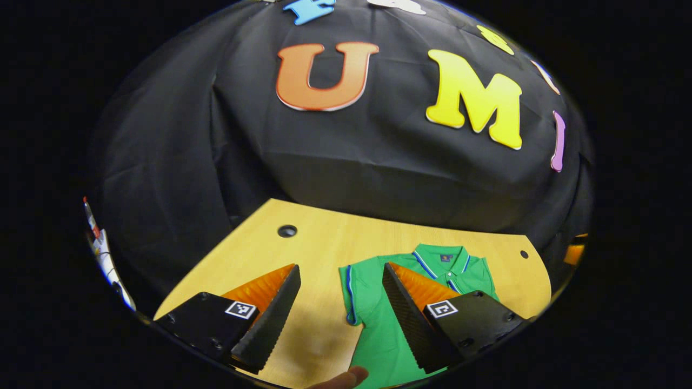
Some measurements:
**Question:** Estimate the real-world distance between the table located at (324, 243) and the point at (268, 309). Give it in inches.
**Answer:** 13.2

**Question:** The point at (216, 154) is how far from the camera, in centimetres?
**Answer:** 46.7

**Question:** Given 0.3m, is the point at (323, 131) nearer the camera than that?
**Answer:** no

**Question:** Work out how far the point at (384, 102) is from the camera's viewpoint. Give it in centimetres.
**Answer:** 38.0

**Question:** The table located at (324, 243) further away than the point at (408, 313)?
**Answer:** yes

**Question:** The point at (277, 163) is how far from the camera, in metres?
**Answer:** 0.506

